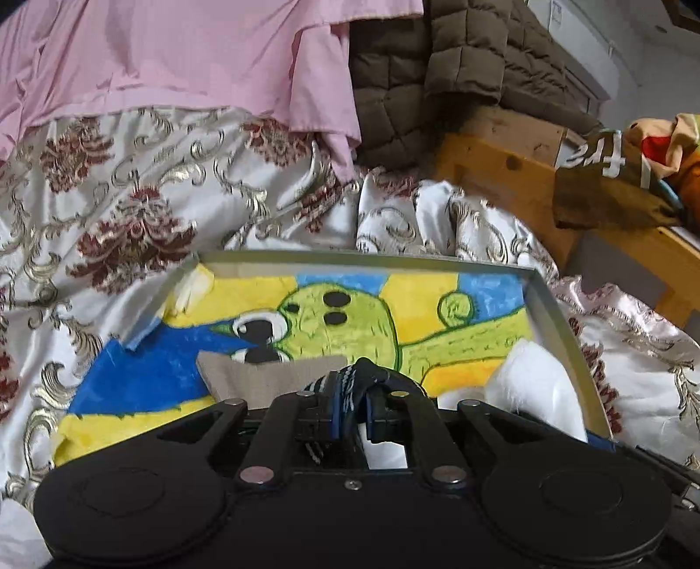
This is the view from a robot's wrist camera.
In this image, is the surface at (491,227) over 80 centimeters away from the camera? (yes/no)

No.

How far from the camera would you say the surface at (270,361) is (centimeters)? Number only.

24.8

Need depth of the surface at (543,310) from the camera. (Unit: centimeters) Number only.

26.2

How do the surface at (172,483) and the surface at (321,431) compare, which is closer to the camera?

surface at (172,483)

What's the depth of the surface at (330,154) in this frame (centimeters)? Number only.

55.0

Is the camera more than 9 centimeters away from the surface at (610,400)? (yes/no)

Yes.

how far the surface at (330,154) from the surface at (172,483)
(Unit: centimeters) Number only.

58.5

